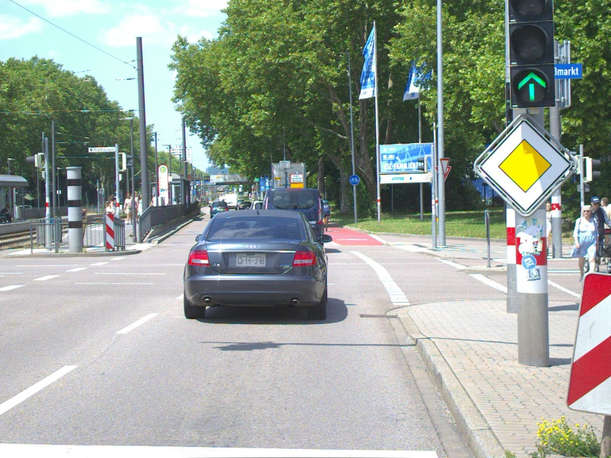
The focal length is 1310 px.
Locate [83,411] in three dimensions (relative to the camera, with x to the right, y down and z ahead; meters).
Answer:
(-1.64, 1.34, 9.65)

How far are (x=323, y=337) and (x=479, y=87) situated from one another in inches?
1601

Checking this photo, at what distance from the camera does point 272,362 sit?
12.7 m

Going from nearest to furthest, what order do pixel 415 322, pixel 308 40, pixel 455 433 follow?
pixel 455 433, pixel 415 322, pixel 308 40

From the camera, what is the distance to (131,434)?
8.65 meters

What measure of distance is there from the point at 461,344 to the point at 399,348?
2.42ft

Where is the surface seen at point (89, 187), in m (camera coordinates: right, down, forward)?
(-6.20, -1.20, 37.58)

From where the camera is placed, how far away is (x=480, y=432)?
27.5 feet

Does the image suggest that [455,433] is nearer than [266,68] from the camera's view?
Yes

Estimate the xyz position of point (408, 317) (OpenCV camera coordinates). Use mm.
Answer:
(1381, 1192, 17682)

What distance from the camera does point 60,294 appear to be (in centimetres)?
2151

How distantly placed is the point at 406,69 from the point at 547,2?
26657 mm

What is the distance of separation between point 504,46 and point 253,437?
51.8m

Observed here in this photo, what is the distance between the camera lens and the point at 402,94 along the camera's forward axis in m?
79.2

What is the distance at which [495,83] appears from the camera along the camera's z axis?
54.9 meters

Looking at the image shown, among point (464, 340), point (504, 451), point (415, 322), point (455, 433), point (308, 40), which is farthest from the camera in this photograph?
point (308, 40)

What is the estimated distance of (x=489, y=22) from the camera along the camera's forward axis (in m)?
63.8

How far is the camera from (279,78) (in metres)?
75.0

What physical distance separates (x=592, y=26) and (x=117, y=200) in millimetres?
19629

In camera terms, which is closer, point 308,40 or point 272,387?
point 272,387

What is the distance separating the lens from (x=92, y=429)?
8.81 meters

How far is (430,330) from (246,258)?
7.85 feet

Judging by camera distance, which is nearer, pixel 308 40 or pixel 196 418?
pixel 196 418
